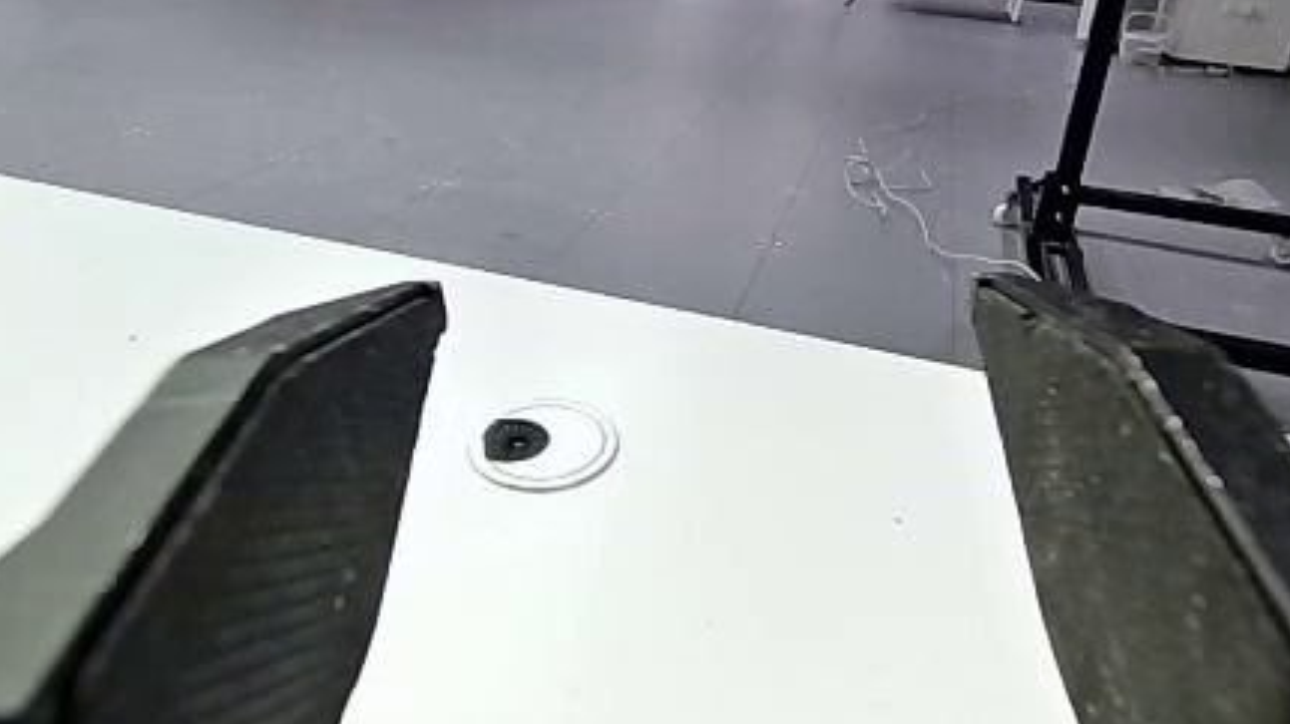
the round grommet seen at column 549, row 447 distance from lens	14.6 inches
the round grommet seen at column 549, row 447 grasp width	2.4 inches
